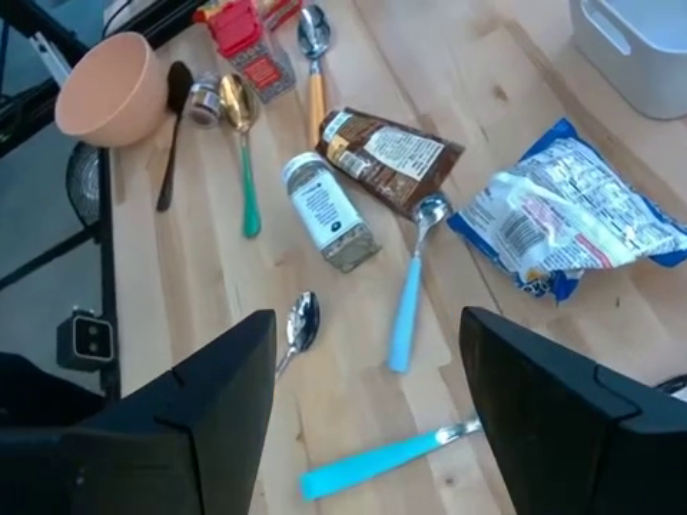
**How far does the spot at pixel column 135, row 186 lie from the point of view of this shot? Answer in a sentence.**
The spot at pixel column 135, row 186 is at a depth of 57.0 centimeters.

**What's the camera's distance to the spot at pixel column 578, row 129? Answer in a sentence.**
In this image, the depth of the spot at pixel column 578, row 129 is roughly 37.0 centimeters.

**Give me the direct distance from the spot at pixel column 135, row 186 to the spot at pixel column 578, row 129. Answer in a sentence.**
Measured in 3D, the distance from the spot at pixel column 135, row 186 to the spot at pixel column 578, row 129 is 48.8 centimeters.

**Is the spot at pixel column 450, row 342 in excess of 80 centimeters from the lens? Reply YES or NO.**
NO

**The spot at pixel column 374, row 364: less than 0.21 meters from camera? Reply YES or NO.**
NO

